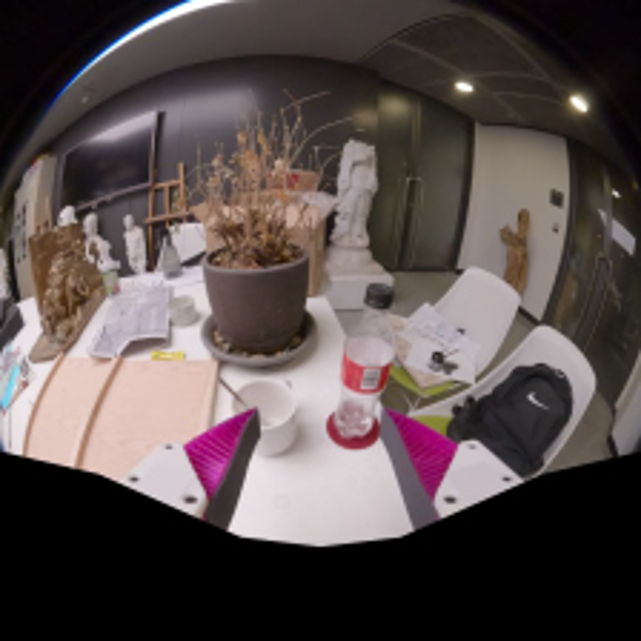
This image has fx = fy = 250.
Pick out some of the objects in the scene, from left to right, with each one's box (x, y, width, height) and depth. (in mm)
1. white statue: [123, 215, 23, 60], 1738 mm
2. dark gray plant pot: [203, 252, 106, 103], 443 mm
3. white cup: [232, 378, 66, 80], 361 mm
4. red coaster: [326, 415, 55, 34], 369 mm
5. clear plastic bottle: [332, 283, 63, 155], 259 mm
6. white statue: [332, 140, 46, 109], 1867 mm
7. white chair: [435, 266, 86, 106], 1015 mm
8. wooden statue: [501, 209, 28, 86], 2183 mm

